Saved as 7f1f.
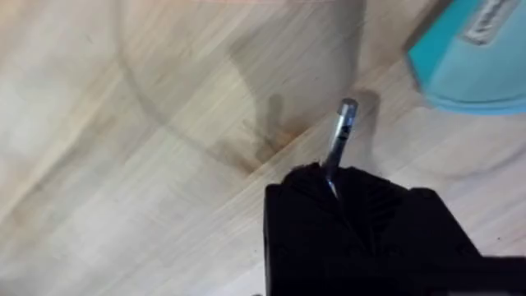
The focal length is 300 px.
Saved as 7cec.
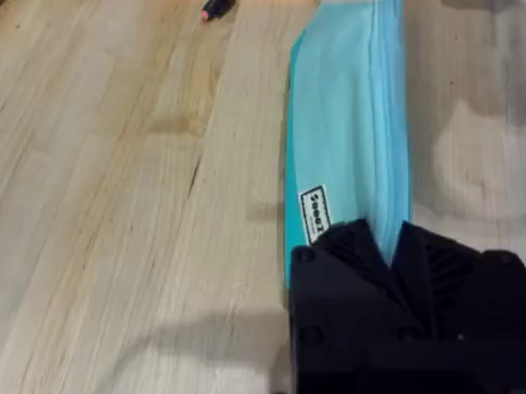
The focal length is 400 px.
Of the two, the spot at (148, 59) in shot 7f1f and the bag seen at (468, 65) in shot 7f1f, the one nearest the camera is the bag seen at (468, 65) in shot 7f1f.
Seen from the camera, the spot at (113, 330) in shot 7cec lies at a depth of 0.260m.
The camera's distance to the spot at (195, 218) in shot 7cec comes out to 0.287m.
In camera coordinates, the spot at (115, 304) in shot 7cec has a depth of 0.267m.
